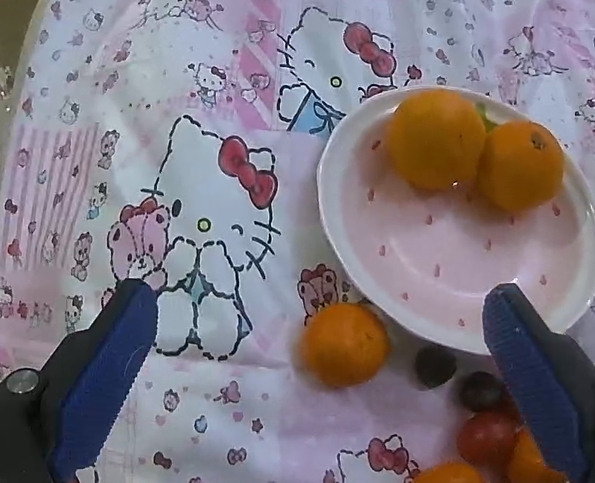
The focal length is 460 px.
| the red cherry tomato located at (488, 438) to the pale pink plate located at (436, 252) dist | 12.0 centimetres. |
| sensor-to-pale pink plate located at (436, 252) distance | 27.8 centimetres. |
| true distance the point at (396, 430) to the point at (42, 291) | 22.2 centimetres. |
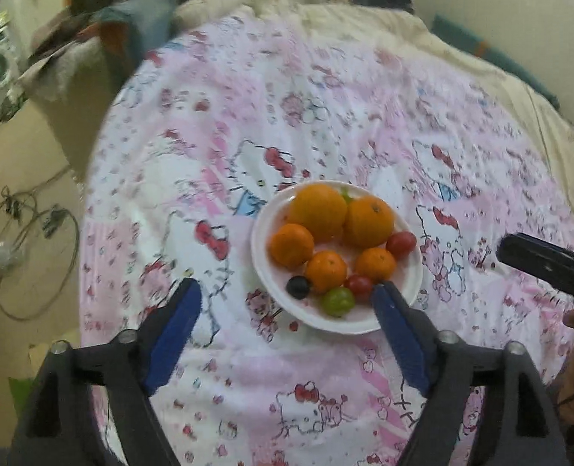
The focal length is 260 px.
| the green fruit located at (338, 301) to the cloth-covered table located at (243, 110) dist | 33.0 centimetres. |
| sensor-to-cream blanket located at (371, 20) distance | 89.5 centimetres. |
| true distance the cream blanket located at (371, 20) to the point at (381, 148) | 100.7 centimetres. |
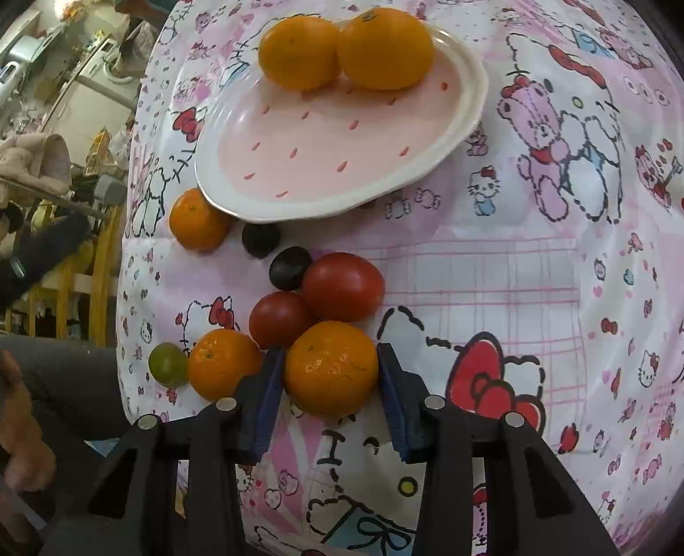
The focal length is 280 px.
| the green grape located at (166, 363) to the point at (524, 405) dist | 19.4 centimetres. |
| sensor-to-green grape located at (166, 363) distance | 14.3 centimetres. |
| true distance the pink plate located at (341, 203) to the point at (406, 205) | 3.7 centimetres. |
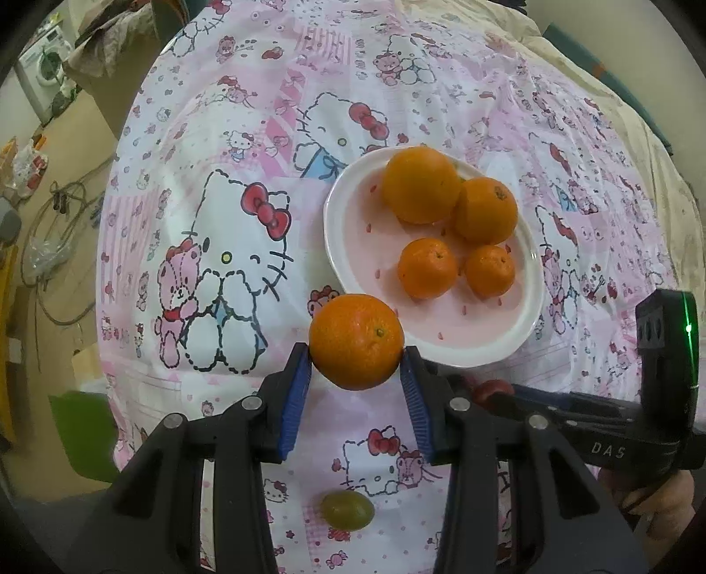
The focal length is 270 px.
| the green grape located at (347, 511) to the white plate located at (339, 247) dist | 17.0 centimetres. |
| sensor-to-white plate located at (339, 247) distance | 18.1 centimetres. |
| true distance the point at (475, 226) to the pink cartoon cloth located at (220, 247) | 18.9 centimetres. |
